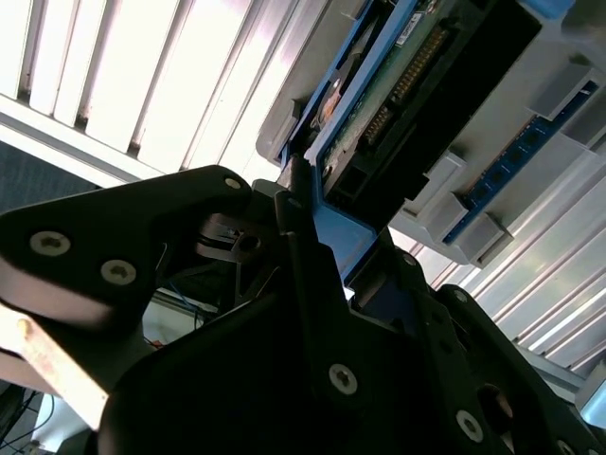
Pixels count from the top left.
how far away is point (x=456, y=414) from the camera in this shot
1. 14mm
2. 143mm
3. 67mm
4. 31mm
3
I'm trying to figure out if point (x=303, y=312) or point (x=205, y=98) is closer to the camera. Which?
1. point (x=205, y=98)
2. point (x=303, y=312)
2
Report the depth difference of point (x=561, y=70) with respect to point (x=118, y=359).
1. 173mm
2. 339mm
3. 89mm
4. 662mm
1
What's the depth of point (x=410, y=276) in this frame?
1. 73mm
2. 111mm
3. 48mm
2
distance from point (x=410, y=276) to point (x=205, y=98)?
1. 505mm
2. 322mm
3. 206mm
3
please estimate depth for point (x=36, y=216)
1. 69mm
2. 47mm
1
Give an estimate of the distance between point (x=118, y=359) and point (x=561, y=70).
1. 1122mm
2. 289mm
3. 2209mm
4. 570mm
2
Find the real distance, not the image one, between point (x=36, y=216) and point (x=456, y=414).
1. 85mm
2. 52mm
1
